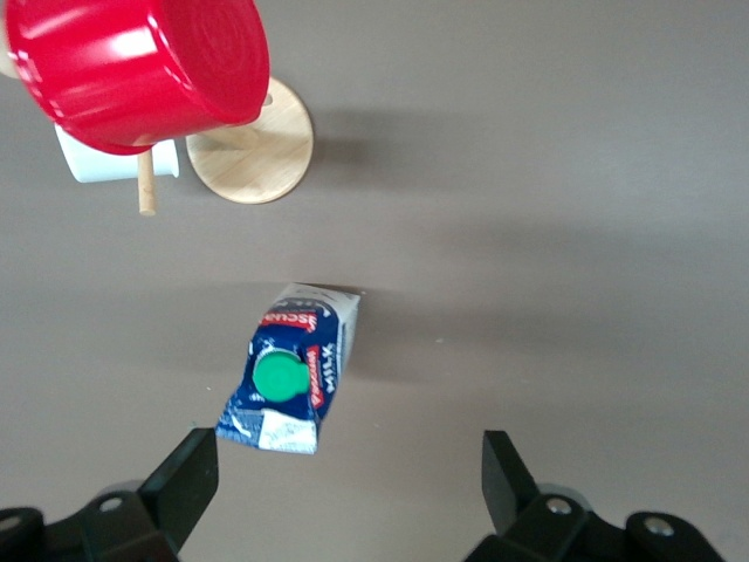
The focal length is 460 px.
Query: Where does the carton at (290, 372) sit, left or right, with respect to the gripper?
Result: left
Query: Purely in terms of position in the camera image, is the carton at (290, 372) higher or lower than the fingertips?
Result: higher
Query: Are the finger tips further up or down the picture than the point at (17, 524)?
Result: up
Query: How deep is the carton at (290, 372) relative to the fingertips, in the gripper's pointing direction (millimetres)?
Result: 130 mm
